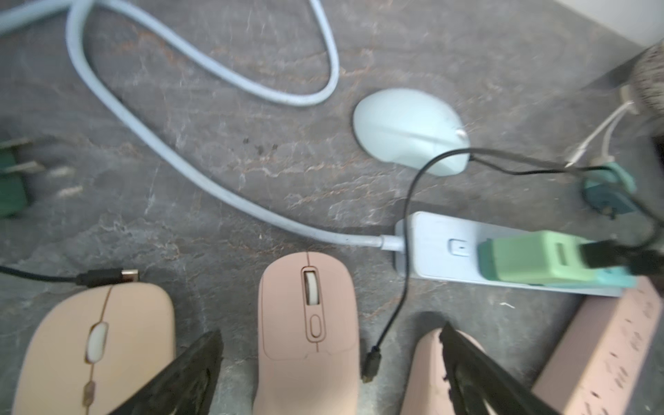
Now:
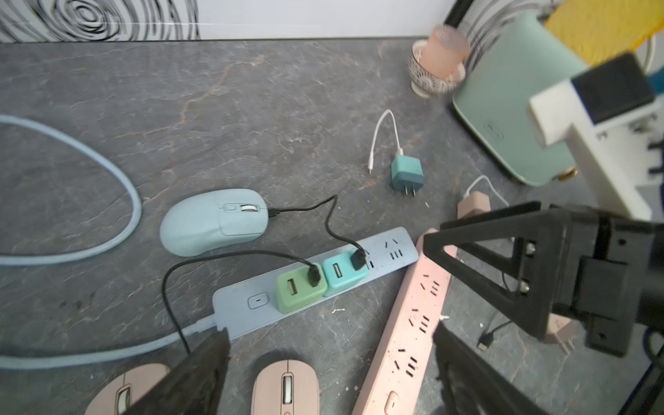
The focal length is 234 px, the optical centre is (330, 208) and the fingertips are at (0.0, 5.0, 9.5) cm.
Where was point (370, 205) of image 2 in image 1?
[557, 204]
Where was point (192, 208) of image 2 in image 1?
[410, 103]
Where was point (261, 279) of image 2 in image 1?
[466, 224]
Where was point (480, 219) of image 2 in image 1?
out of view
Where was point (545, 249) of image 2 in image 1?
out of view
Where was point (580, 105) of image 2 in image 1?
out of view
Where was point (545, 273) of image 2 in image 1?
out of view
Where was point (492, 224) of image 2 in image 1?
out of view
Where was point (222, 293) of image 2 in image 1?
[424, 217]
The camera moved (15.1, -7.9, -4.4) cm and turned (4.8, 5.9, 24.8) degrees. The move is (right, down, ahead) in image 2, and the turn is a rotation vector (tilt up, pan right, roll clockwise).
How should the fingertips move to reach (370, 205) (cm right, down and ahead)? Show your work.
In image 1: (557, 204)
Lens distortion: small
With the camera's turn undone = (557, 204) rotated by (-4.8, -5.9, -24.8) degrees = (496, 142)
Parallax in x = 496 − 370 = 126 px
Pixels from centre = 496 − 330 = 166 px
Depth = (focal length × move right − pixels from centre × move ahead) ÷ parallax = (234 × 15.1 − 166 × (-4.4)) ÷ 126 = (3533.4 − (-730.4)) ÷ 126 = 4263.8 ÷ 126 = 33.8 cm
Right of the camera = (x − centre x) × depth ÷ focal length = (370 − 330) × 33.8 ÷ 234 = 5.8 cm
Down from the camera = (y − centre y) × depth ÷ focal length = (205 − 208) × 33.8 ÷ 234 = -0.4 cm
Offset = (right, down, depth) − fingertips = (5.8, -0.4, 33.8) − (0.0, 5.0, 9.5) = (5.8, -5.4, 24.3) cm
Between the fingers? no
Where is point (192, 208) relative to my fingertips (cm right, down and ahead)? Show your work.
In image 1: (410, 103)
Lens distortion: small
With the camera's turn undone = (410, 103) rotated by (-4.8, -5.9, -24.8) degrees = (338, 110)
Parallax in x = 338 − 192 = 146 px
Pixels from centre = 338 − 330 = 8 px
Depth = (focal length × move right − pixels from centre × move ahead) ÷ parallax = (234 × 15.1 − 8 × (-4.4)) ÷ 146 = (3533.4 − (-35.2)) ÷ 146 = 3568.6 ÷ 146 = 24.4 cm
Right of the camera = (x − centre x) × depth ÷ focal length = (192 − 330) × 24.4 ÷ 234 = -14.4 cm
Down from the camera = (y − centre y) × depth ÷ focal length = (208 − 208) × 24.4 ÷ 234 = 0.0 cm
Offset = (right, down, depth) − fingertips = (-14.4, 0.0, 24.4) − (0.0, 5.0, 9.5) = (-14.4, -5.0, 14.9) cm
Between the fingers? no
